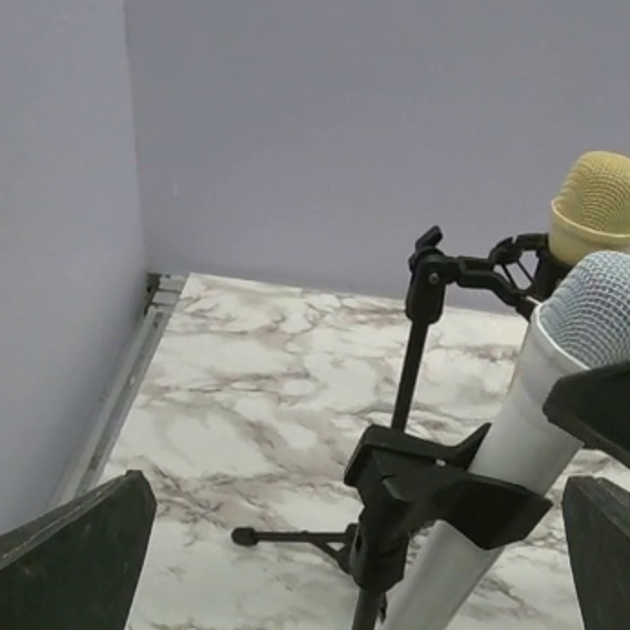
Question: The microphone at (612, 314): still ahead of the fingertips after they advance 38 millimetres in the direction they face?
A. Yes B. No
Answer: A

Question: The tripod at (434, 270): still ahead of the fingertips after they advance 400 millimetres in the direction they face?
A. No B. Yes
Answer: A

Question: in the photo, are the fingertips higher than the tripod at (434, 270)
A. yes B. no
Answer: B

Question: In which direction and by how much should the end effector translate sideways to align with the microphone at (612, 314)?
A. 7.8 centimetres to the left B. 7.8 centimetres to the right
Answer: B

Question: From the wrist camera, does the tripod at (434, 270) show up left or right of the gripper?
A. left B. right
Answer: B

